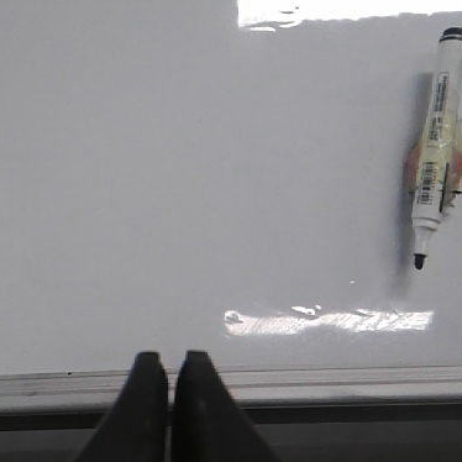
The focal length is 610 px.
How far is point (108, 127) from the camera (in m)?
0.357
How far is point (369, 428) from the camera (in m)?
0.327
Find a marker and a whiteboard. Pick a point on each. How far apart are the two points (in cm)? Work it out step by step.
Marker: pixel (436, 157), depth ≈ 32.5 cm
Whiteboard: pixel (61, 161), depth ≈ 35.2 cm
Offset in the image plane ≈ 20.5 cm
Depth offset = 35.2 - 32.5 = 2.7 cm
Total distance = √(offset in the image plane² + depth offset²) = √(20.5² + 2.7²) = 20.7 cm
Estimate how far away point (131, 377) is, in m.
0.100
